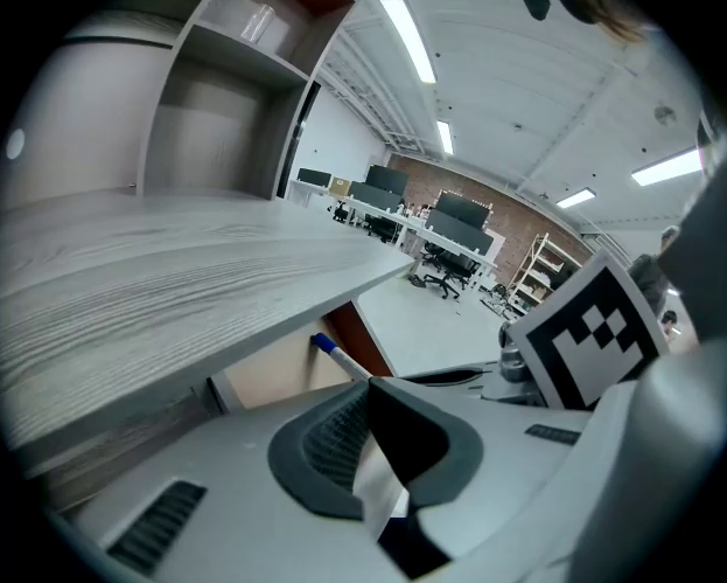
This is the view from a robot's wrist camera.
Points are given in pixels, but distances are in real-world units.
Pixel (342, 195) and pixel (377, 310) sit about 178 centimeters from each other.
Pixel (484, 306) and pixel (334, 187) sit about 326 centimeters from each other.
Pixel (488, 186) and pixel (370, 155) sit about 303 centimeters from each other.
The estimated depth of pixel (342, 195) from the camera is 233 centimeters.
Of pixel (488, 186) and pixel (334, 187), the more remote from the camera is pixel (488, 186).
The range from the camera to pixel (484, 306) is 287 centimeters.
As far as I can tell, pixel (370, 155) is 376 centimeters from the camera.
